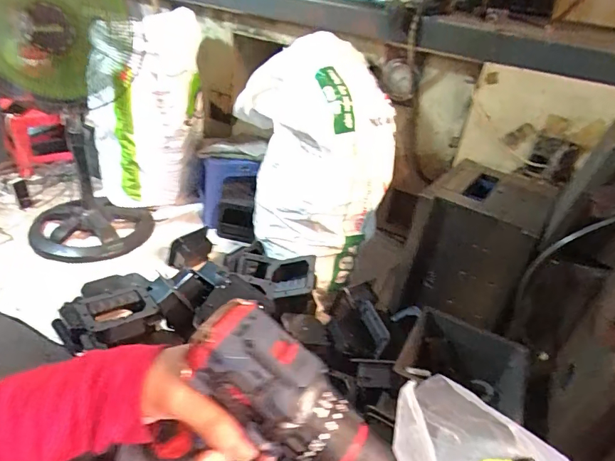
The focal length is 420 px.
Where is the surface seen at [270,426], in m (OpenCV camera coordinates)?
(-0.022, 0.118, 0.251)

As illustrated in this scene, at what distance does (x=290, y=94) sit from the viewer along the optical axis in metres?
1.230

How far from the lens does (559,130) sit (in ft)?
3.688

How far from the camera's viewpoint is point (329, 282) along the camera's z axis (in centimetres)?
128.4

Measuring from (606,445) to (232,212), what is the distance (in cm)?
123.4

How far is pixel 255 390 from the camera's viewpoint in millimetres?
253

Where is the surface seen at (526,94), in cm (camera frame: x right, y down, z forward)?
(60.8, -37.7, 116.2)

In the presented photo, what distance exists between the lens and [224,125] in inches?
78.90

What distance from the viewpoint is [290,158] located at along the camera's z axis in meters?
1.229

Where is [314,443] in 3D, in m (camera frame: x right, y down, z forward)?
(0.004, 0.128, 0.250)

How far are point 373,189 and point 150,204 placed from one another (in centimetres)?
101.3

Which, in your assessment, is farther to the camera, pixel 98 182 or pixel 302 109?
pixel 98 182

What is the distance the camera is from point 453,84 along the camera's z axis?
1308 millimetres

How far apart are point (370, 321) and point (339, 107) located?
0.602 meters

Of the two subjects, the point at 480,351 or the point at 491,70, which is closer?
the point at 480,351

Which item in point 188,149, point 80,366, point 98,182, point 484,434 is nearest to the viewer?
point 80,366

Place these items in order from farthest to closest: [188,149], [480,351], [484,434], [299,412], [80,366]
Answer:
[188,149], [480,351], [484,434], [80,366], [299,412]

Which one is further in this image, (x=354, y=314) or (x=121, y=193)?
(x=121, y=193)

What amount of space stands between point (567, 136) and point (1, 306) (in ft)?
5.330

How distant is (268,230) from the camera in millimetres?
1316

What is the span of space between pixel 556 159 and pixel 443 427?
87.2cm

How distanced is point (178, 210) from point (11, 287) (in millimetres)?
622

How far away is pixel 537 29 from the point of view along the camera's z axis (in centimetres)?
112.0
